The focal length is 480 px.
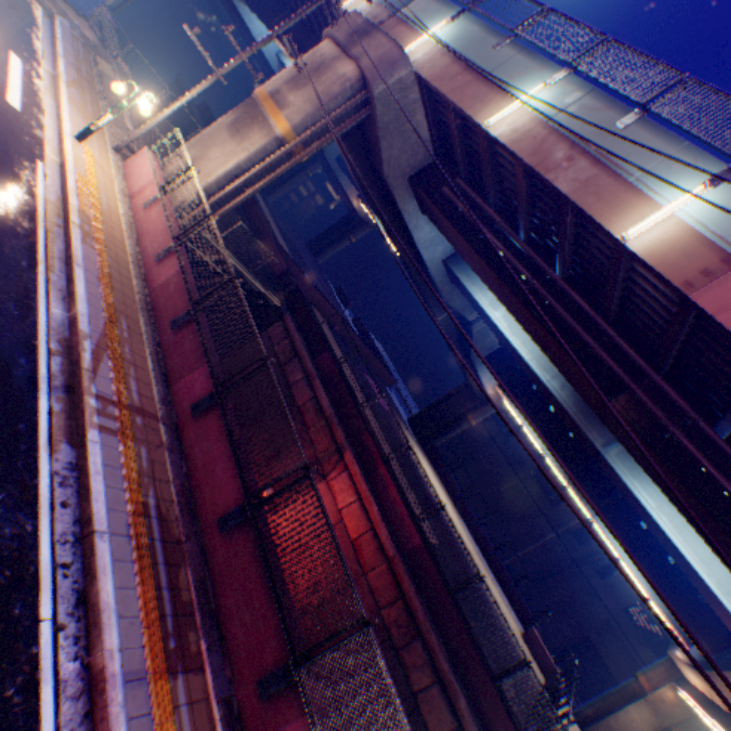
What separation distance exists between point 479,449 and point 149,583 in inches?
1843

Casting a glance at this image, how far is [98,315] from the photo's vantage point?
881 cm

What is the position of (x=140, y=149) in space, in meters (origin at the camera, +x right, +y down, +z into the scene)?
(-7.53, -7.26, 15.10)

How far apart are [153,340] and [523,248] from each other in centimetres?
1044

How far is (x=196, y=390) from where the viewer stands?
30.8ft

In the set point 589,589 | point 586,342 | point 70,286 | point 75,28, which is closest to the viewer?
point 70,286

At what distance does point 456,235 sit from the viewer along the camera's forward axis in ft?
52.1

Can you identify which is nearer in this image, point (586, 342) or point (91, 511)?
point (91, 511)

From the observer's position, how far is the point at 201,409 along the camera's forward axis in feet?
29.7

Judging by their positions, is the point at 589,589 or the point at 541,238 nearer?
the point at 541,238

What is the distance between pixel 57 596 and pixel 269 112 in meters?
14.6

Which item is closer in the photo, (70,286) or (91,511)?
(91,511)

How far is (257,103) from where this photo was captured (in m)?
15.6

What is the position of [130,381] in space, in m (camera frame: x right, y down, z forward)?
(-4.29, 0.24, 8.61)

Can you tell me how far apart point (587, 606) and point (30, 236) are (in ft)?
156

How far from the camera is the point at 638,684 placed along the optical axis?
3084cm

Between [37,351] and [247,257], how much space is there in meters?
14.0

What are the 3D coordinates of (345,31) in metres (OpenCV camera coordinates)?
(-0.69, -11.36, 15.14)

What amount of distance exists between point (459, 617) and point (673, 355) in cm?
1039

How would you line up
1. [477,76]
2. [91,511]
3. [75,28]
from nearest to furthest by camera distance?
[91,511], [477,76], [75,28]

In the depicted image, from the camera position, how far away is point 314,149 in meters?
15.1

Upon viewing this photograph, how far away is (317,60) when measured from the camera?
15225 mm

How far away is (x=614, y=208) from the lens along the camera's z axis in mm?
9972
